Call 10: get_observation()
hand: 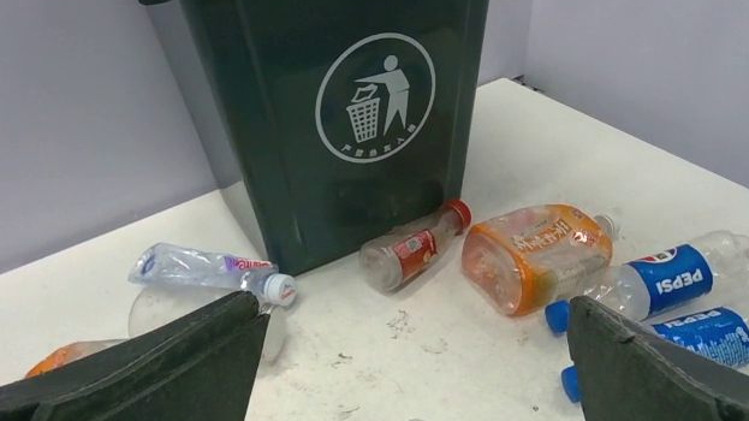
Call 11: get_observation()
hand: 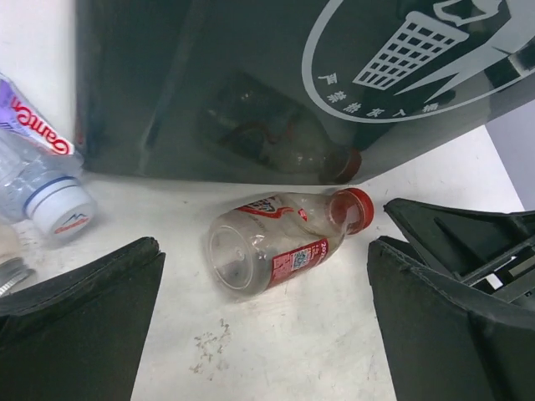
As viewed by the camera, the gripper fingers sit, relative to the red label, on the left.
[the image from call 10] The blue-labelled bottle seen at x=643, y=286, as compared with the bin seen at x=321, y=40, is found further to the right in the image.
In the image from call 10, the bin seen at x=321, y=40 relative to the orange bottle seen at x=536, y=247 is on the left.
